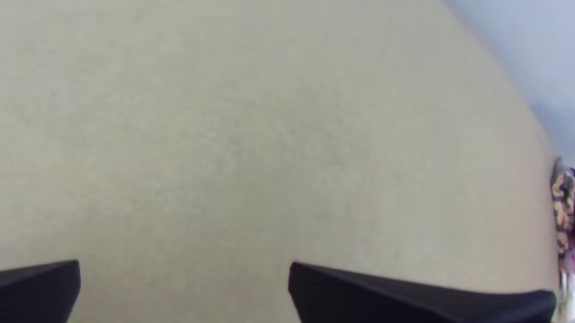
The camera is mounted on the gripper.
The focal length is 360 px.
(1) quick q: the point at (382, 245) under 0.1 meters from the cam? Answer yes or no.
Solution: no
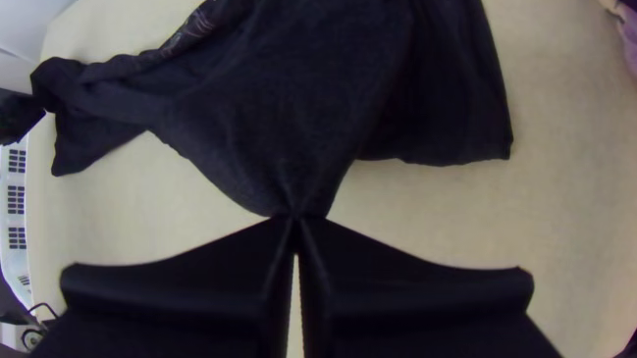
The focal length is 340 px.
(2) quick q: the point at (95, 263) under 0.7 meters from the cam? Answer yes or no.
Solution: yes
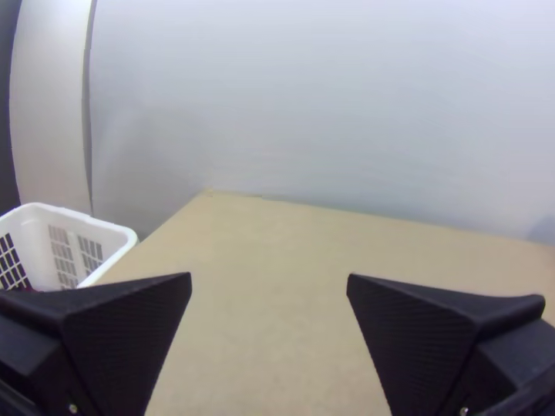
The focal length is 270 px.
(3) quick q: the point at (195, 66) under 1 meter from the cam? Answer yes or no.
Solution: yes
